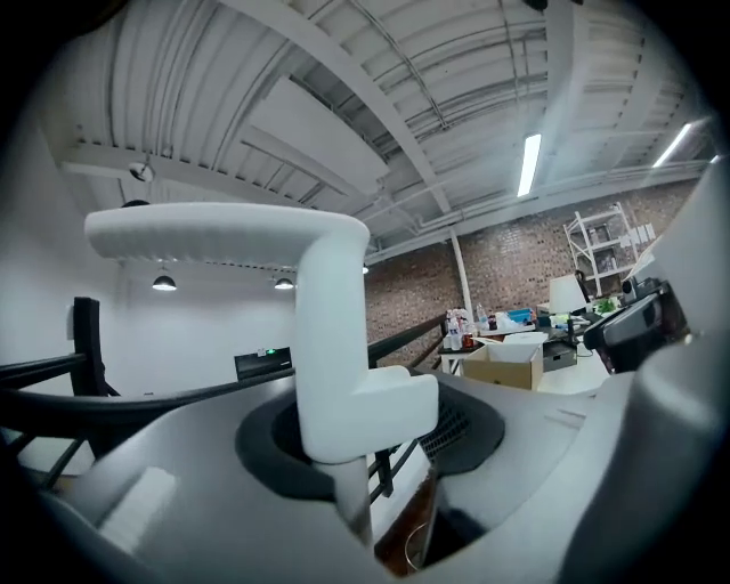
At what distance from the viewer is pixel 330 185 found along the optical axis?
1.925 metres

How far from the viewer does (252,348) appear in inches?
179.94

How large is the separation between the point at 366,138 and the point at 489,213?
275.2 cm

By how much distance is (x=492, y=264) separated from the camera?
9.258 ft

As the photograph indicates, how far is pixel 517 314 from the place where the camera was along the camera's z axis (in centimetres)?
131.5

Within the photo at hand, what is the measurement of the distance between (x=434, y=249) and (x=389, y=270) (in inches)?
46.44

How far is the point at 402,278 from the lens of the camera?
13.074ft

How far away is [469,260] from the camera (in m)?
3.080

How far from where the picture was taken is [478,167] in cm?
198.3

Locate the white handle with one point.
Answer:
(331, 331)

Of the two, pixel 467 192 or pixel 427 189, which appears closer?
pixel 427 189

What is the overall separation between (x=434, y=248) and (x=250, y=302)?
5.367 meters

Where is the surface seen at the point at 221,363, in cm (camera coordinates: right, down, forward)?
(-399.3, 215.8, 374.5)

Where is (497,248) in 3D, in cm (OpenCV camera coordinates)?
(250.8, -72.0, 275.9)

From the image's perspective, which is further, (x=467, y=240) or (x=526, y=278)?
(x=467, y=240)

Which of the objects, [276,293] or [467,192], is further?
[276,293]

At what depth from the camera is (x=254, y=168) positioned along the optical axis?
171.2cm

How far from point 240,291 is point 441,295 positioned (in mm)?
5495
